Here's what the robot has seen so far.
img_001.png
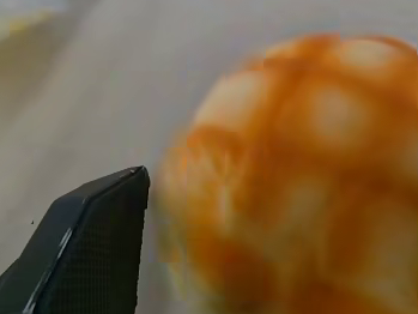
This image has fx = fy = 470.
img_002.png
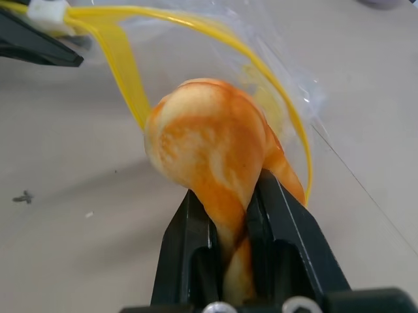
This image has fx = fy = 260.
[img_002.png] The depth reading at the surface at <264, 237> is 2.4 inches.
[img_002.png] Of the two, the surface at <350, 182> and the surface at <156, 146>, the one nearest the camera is the surface at <156, 146>.
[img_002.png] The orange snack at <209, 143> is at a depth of 2.5 inches.
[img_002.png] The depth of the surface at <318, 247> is 2.3 inches.
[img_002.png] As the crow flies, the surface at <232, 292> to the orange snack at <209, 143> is 1.4 inches.
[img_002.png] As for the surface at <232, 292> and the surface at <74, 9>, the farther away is the surface at <74, 9>.
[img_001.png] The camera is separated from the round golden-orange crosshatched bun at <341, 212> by 3.2 inches.
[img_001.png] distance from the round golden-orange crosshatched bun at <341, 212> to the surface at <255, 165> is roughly 0.7 inches
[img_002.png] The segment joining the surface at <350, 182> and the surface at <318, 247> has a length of 6.4 inches.
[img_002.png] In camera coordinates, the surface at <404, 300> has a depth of 1.9 inches.
